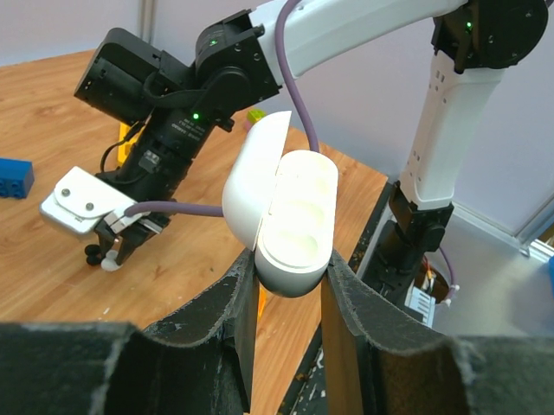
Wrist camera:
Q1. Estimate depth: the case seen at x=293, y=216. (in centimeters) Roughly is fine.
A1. 12 cm

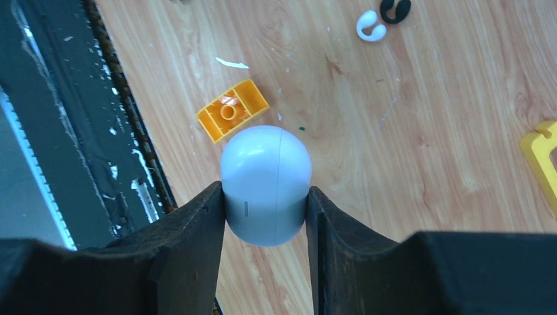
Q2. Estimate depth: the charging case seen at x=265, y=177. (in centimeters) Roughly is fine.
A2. 12 cm

